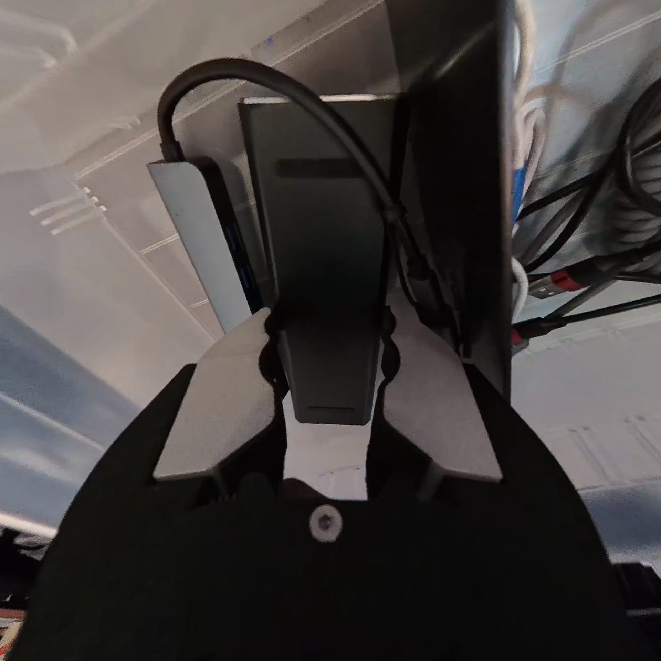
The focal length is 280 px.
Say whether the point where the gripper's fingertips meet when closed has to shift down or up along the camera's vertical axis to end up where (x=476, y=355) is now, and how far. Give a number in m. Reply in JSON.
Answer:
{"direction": "down", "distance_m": 0.018}

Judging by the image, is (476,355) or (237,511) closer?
(237,511)

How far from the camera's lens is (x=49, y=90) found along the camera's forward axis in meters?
0.083

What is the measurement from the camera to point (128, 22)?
8.6 centimetres

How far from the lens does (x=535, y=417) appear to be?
0.501 ft

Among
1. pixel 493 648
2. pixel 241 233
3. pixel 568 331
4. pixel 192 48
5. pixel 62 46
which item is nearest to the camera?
pixel 493 648

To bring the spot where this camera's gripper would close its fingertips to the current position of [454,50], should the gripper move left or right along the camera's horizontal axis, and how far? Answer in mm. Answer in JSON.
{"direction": "right", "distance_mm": 23}

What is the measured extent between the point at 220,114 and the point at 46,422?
0.835 ft

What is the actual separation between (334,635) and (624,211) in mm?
163

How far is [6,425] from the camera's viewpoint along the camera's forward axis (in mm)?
81

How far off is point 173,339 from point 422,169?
0.533 ft

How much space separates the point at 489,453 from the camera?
0.064 m

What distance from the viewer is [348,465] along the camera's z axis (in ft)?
0.570

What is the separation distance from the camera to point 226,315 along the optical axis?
0.448 ft

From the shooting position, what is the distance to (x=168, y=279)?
0.474 ft

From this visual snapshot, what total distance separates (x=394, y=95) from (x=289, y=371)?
0.119m

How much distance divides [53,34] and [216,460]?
104 mm

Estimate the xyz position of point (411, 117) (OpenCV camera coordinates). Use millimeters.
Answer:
(26, -68, 89)

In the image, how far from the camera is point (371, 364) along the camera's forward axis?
141 millimetres

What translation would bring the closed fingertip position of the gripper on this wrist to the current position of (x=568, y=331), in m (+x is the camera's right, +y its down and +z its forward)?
(0.145, 0.010, 0.024)

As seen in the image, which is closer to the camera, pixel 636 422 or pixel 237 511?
pixel 237 511

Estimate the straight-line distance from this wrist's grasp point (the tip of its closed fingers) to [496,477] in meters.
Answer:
0.100

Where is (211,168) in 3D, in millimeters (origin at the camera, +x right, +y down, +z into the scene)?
(-43, -59, 101)

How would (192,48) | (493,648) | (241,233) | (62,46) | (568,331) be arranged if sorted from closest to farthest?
(493,648) < (62,46) < (192,48) < (241,233) < (568,331)

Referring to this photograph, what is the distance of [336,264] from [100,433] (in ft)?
0.885

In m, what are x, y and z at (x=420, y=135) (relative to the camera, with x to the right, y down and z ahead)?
(0.027, -0.059, 0.084)
